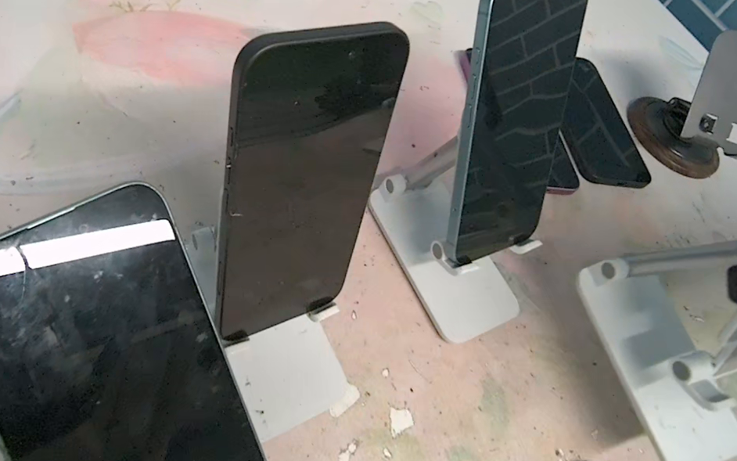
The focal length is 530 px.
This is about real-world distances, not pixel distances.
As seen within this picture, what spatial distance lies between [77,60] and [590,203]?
1.386 feet

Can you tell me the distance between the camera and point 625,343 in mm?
318

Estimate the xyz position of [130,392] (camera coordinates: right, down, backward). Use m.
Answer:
(-0.077, 0.048, -0.163)

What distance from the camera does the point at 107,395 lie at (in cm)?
15.8

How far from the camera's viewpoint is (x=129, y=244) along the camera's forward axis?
6.38 inches

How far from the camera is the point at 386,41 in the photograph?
190 mm

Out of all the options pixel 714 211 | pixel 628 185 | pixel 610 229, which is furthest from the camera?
pixel 714 211

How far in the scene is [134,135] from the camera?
1.097 feet

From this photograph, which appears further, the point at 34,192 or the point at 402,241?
the point at 402,241

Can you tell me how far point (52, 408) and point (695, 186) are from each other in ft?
1.87

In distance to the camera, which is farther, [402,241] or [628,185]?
[628,185]

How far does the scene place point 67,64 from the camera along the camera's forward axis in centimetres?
34.0

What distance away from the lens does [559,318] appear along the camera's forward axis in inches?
15.60

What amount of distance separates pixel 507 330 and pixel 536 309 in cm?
3.3

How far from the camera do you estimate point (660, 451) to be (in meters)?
0.31

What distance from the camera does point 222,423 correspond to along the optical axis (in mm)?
184

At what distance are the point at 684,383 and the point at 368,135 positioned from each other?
0.729 ft

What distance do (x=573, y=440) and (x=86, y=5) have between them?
17.43 inches

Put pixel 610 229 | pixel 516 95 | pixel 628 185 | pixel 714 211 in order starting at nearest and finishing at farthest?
pixel 516 95, pixel 610 229, pixel 628 185, pixel 714 211

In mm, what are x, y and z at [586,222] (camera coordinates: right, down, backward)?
(171, -8, -458)

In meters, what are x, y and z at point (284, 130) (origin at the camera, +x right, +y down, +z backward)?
(-0.032, -0.034, -0.188)

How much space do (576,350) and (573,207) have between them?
12.4cm
